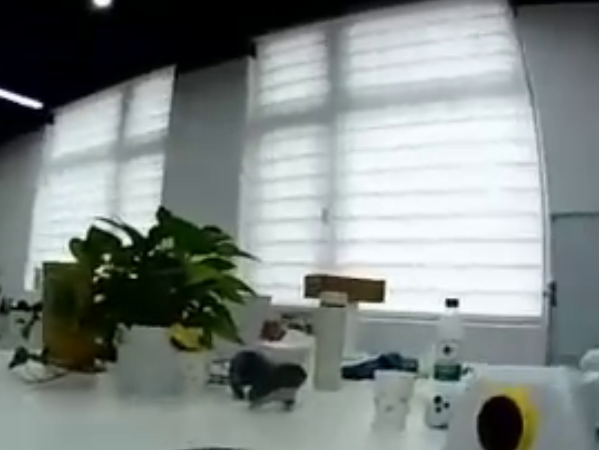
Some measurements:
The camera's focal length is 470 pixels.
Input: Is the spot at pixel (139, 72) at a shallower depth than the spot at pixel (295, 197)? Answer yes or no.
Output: no
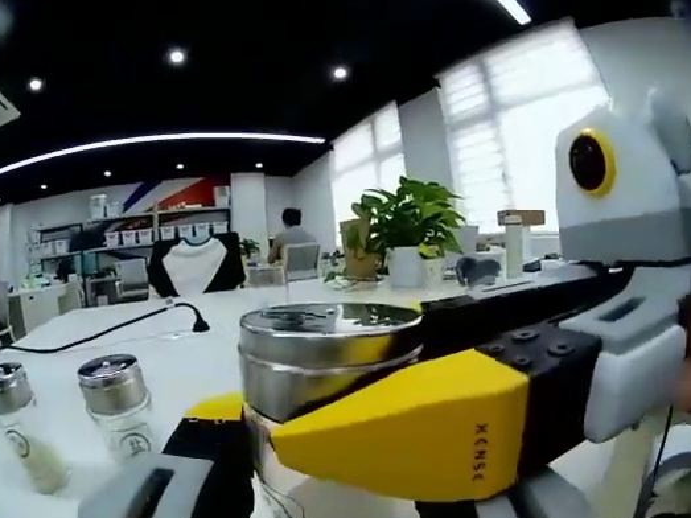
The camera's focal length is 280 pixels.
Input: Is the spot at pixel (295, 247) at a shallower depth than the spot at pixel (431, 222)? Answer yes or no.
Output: no
